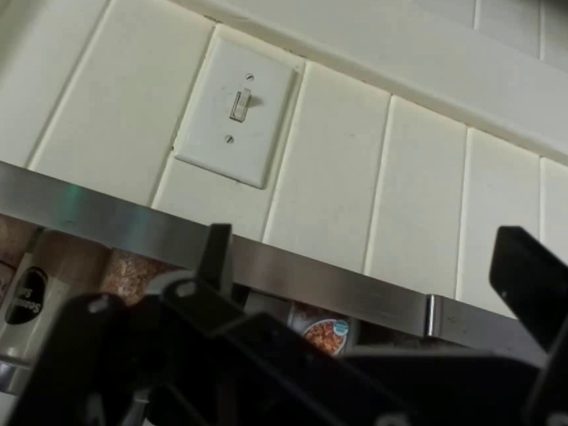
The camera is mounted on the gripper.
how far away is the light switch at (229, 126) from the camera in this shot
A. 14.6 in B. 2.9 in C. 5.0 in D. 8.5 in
A. 14.6 in
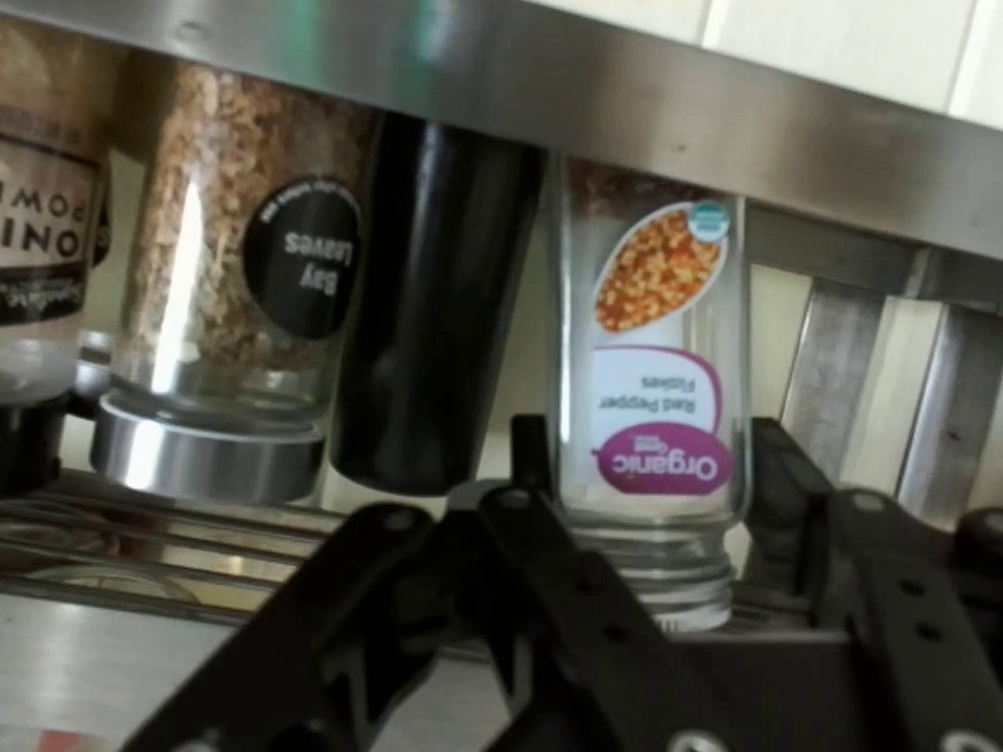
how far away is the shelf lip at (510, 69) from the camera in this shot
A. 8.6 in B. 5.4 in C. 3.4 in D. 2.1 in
B. 5.4 in
